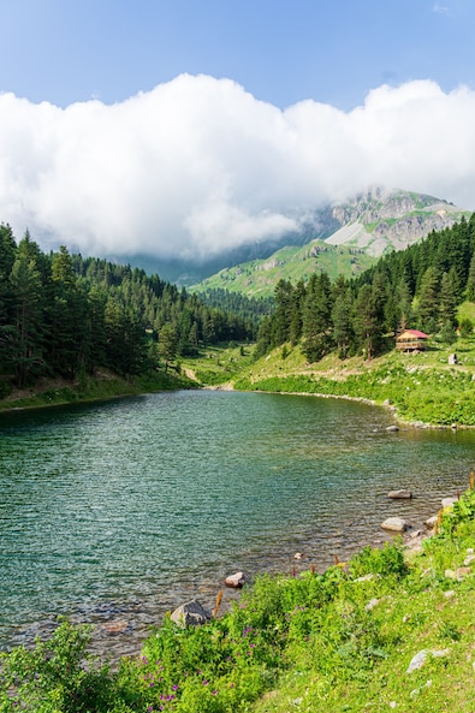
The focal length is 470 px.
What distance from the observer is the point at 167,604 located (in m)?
17.2

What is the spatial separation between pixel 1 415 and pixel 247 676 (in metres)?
66.5

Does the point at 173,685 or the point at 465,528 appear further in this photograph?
the point at 465,528

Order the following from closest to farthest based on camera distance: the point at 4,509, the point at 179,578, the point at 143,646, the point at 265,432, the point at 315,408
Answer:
the point at 143,646
the point at 179,578
the point at 4,509
the point at 265,432
the point at 315,408

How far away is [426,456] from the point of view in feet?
133

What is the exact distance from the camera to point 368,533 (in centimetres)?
2359

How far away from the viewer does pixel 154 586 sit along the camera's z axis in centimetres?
1860

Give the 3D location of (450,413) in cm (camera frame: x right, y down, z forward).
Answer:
(2583, 697, 5689)

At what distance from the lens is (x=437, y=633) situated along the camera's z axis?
11254mm

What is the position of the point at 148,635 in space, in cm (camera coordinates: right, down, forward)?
(-288, 907, 1528)

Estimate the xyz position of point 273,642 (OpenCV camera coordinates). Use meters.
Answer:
(1.04, 8.27, 13.56)

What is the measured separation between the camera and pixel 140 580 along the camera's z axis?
62.8ft

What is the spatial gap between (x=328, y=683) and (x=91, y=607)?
33.1ft

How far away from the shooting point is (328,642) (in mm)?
12054

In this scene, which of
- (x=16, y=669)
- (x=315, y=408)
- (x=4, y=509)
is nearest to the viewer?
(x=16, y=669)

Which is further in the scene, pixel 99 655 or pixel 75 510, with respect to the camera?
pixel 75 510

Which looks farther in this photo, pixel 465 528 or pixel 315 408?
pixel 315 408

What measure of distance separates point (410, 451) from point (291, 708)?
3564 centimetres

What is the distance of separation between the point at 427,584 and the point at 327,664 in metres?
5.43

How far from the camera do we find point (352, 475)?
34792mm

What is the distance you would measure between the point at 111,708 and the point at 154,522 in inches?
613

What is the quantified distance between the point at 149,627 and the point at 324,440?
116ft

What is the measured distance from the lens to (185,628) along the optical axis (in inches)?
564
